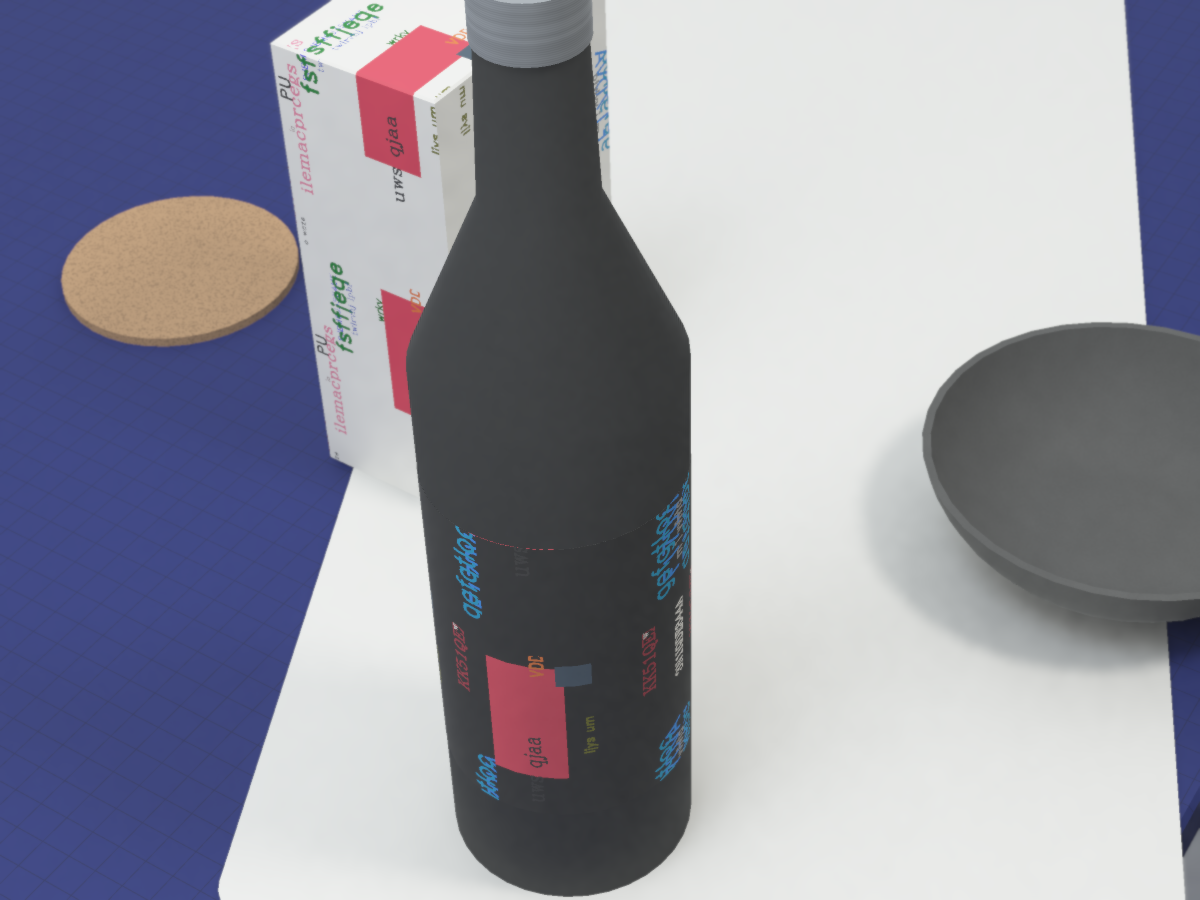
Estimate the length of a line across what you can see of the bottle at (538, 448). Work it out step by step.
Real size ~ 7.4 cm
Endpoints: (415, 449), (690, 447)
Size in the image = sqrt((690 - 415)**2 + (449 - 447)**2) = 275 px
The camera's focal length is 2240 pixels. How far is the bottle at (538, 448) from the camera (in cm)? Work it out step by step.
Distance from the camera = focal length * real size / size in the image = 2240 * 7.4 / 275 = 60.3 cm
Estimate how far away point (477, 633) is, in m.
0.626
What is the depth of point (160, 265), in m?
0.939
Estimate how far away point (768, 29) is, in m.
1.068
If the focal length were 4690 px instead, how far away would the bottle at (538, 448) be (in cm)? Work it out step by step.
Distance from the camera = focal length * real size / size in the image = 4690 * 7.4 / 275 = 126.2 cm
